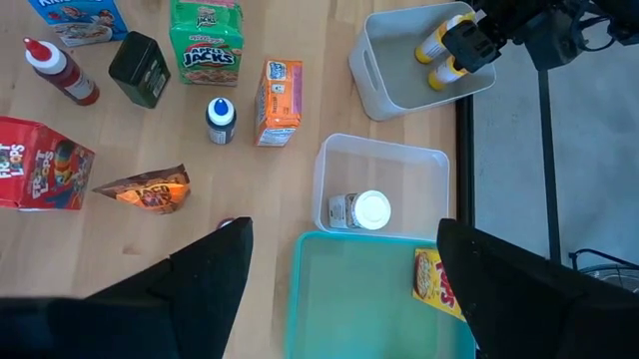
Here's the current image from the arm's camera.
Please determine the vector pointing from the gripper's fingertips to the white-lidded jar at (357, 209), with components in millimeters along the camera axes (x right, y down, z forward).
[34, 18, 257]
